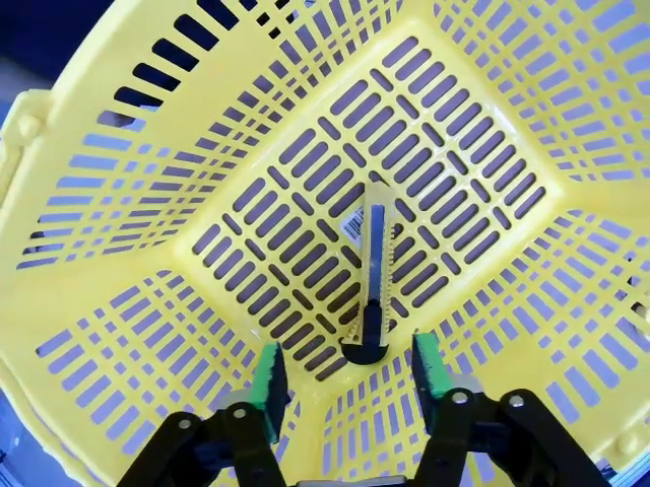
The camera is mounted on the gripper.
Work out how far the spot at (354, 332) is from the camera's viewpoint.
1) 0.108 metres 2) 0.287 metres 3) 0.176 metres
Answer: 2)
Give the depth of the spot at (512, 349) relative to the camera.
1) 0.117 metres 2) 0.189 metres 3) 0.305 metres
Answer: 2)
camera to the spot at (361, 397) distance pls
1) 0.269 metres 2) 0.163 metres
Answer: 1)
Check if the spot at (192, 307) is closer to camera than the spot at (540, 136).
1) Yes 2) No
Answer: 2)
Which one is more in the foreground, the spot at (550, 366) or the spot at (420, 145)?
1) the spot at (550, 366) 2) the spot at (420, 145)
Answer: 1)
